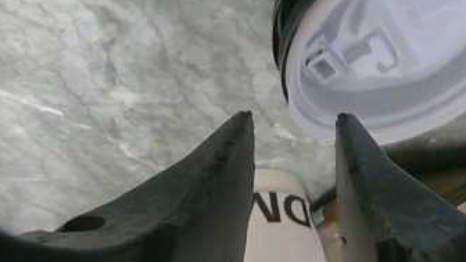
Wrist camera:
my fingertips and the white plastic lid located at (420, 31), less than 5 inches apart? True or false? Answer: True.
